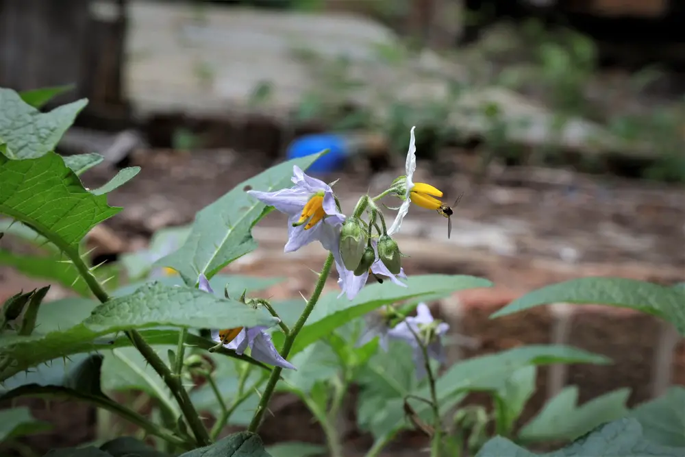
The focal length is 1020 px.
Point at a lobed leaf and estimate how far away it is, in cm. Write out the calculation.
Location: (372, 301)
Edges: (273, 336), (489, 281)
Size in pixels = sqrt((489 - 273)^2 + (336 - 281)^2) = 223 px
Real size ≈ 8.0 cm
Depth = focal length * real size / size in pixels = 1020 * 8.0 / 223 = 36.6 cm
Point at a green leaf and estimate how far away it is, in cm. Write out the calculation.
Location: (483, 377)
Edges: (372, 421), (604, 357)
Size in pixels = sqrt((604 - 372)^2 + (421 - 357)^2) = 241 px
Real size ≈ 10.4 cm
Depth = focal length * real size / size in pixels = 1020 * 10.4 / 241 = 44.0 cm
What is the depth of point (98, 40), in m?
1.204
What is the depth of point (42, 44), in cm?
113.8
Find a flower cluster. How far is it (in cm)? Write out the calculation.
Location: (352, 230)
Edges: (248, 192), (438, 211)
Size in pixels = sqrt((438 - 248)^2 + (211 - 192)^2) = 191 px
Real size ≈ 6.1 cm
Depth = focal length * real size / size in pixels = 1020 * 6.1 / 191 = 32.6 cm
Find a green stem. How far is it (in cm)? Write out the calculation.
Location: (148, 355)
Edges: (68, 248), (208, 444)
Size in pixels = sqrt((208 - 68)^2 + (444 - 248)^2) = 241 px
Real size ≈ 8.0 cm
Depth = focal length * real size / size in pixels = 1020 * 8.0 / 241 = 33.9 cm
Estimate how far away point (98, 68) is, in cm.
121.7
